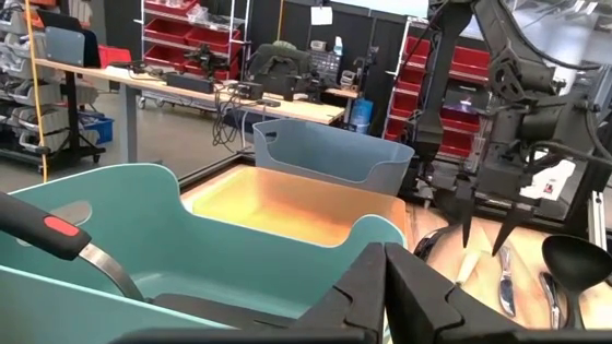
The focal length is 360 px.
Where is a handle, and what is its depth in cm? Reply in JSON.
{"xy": [27, 223], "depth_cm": 22.7}
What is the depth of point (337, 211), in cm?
56.5
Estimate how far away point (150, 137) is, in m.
3.44
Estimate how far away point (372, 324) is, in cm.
5.9
